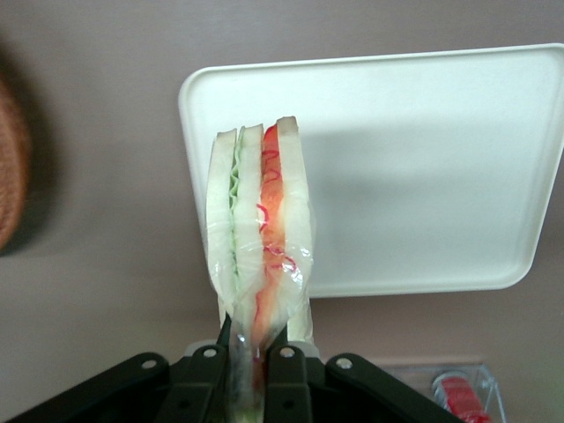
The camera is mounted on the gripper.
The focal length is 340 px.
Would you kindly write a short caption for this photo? Gripper holding a wrapped sandwich over a tray
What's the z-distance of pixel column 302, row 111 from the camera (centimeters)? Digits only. 34
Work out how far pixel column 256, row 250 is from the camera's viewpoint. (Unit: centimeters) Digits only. 13
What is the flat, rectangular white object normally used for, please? Holding or serving food
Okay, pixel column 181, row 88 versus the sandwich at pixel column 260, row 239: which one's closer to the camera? sandwich at pixel column 260, row 239
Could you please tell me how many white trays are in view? There is one white tray.
